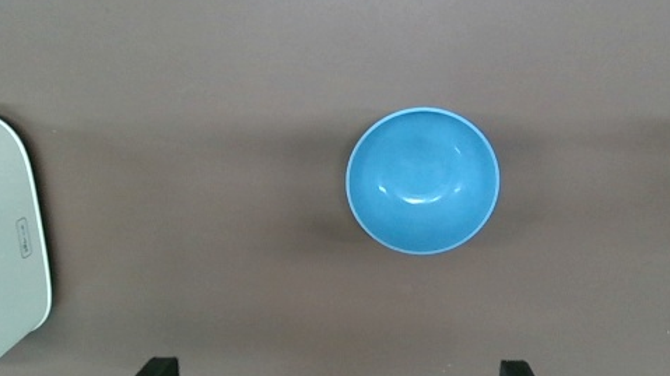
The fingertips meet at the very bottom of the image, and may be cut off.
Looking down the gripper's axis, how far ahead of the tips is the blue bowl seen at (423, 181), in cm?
About 36.5 centimeters, forward only.
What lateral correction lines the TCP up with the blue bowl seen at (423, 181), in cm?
My estimate is 5.5 centimeters to the right.
